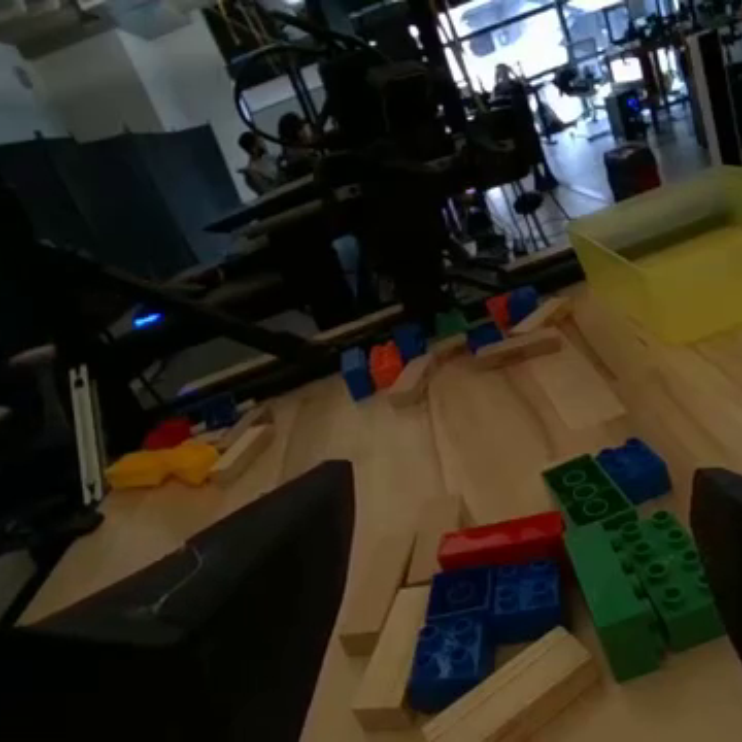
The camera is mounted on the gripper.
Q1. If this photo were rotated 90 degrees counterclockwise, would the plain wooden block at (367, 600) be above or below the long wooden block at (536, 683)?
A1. Below.

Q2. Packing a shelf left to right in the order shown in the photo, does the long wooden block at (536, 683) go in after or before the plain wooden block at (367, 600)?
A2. After.

